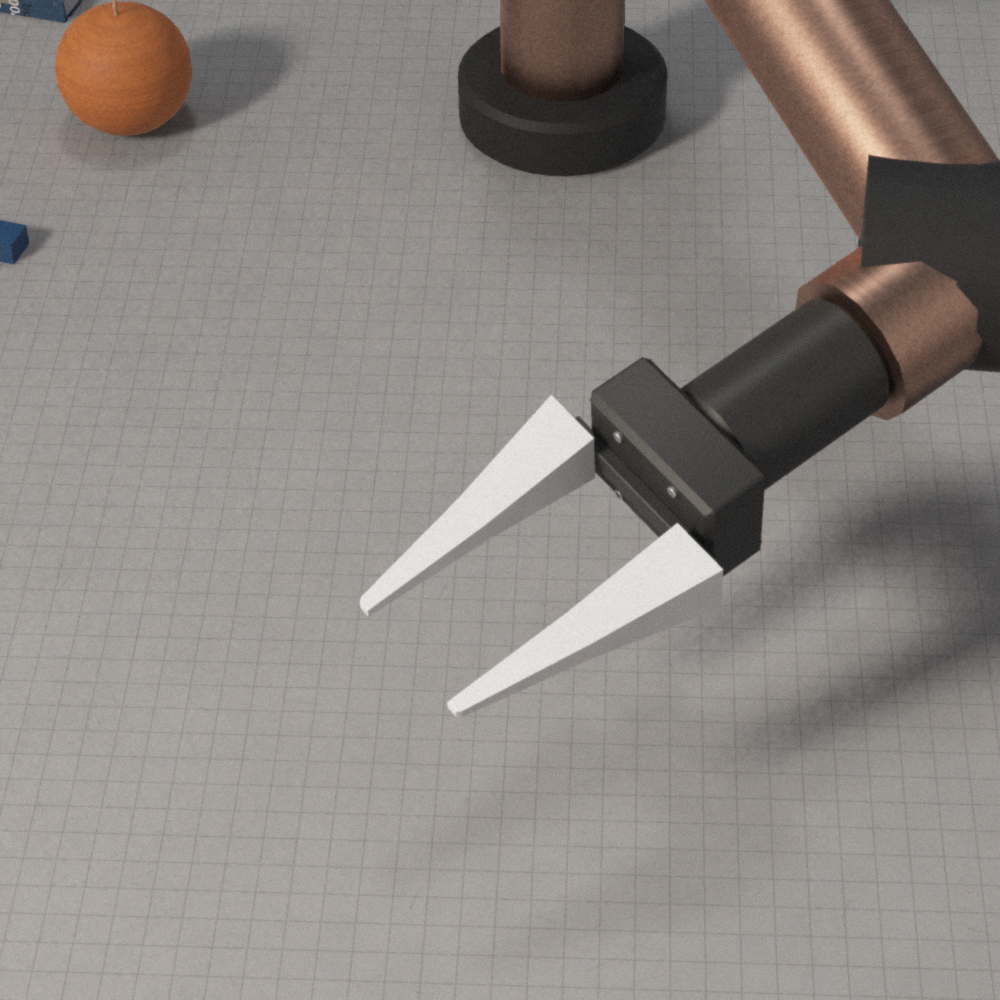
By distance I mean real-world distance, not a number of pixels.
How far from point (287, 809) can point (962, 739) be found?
29.1cm

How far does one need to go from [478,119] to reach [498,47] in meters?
0.057

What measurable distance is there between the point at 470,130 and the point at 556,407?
40.8cm

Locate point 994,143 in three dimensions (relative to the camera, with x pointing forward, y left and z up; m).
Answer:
(1.402, -0.275, 0.198)

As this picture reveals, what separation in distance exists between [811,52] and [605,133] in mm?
288

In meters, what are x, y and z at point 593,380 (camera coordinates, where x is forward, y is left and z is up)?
(1.262, -0.047, 0.060)

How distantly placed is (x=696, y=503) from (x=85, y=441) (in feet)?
1.234

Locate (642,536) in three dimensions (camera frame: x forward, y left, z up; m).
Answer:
(1.180, -0.067, -0.017)

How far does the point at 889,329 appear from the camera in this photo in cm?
102.1

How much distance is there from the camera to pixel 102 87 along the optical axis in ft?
4.506

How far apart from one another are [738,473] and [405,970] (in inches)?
9.37

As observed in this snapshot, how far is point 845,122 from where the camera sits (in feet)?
3.533

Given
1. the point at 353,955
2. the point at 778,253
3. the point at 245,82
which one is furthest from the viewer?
the point at 245,82

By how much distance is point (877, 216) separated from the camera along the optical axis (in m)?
1.037

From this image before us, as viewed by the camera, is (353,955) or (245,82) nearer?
(353,955)

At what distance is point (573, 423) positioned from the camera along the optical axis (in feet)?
3.355

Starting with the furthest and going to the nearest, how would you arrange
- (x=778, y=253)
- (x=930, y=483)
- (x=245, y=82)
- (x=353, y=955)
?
(x=245, y=82) → (x=778, y=253) → (x=930, y=483) → (x=353, y=955)

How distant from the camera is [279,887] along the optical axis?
1.035m

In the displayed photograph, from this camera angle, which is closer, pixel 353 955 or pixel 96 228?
pixel 353 955

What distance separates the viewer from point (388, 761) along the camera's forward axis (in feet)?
3.553

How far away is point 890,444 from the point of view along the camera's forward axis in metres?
1.224

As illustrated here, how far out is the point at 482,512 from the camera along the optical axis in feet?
3.319
